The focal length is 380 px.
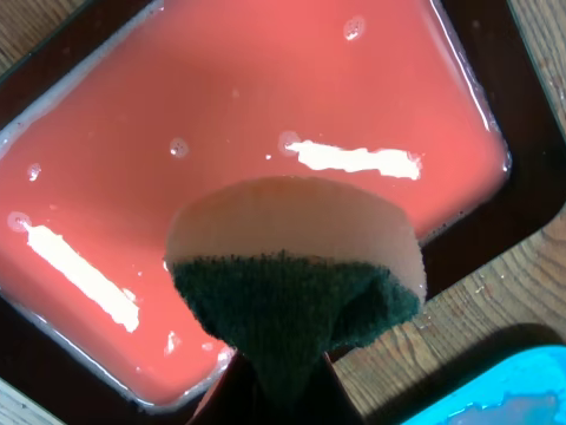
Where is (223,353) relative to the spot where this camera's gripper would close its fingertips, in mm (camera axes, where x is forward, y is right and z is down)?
(132, -33, 50)

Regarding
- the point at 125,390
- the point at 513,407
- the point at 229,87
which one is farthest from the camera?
the point at 513,407

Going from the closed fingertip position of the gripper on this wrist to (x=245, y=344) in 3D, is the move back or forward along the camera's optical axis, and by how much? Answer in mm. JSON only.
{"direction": "back", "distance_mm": 27}

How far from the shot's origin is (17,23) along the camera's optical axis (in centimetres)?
16.3

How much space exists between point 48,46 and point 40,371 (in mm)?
156

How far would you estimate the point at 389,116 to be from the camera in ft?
0.618

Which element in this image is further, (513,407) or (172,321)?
(513,407)

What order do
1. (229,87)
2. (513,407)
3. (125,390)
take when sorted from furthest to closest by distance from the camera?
1. (513,407)
2. (125,390)
3. (229,87)

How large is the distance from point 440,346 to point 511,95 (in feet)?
0.536

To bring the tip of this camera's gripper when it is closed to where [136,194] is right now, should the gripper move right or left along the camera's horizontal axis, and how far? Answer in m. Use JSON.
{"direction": "left", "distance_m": 0.070}

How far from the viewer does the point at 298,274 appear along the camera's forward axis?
0.067 meters

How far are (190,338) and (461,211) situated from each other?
0.169 metres

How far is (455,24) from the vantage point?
173 mm

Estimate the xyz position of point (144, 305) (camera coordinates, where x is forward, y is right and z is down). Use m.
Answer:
(0.210, -0.077, 0.051)

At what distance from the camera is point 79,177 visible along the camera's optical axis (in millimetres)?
181

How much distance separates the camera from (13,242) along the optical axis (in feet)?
0.616

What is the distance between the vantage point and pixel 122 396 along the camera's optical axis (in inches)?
8.83

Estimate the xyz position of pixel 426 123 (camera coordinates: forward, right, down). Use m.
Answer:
(0.191, 0.071, -0.044)

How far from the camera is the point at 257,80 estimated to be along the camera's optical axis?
176 millimetres

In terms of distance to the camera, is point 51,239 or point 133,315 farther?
point 133,315

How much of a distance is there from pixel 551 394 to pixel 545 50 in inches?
9.43

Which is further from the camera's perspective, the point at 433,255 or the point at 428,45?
the point at 433,255

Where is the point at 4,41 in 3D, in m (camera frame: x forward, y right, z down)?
(0.165, -0.123, -0.075)

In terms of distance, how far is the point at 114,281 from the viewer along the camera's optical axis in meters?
0.203

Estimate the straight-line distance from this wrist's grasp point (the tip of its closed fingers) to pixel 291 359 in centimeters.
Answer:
3.0

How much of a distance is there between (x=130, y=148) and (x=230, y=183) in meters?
0.050
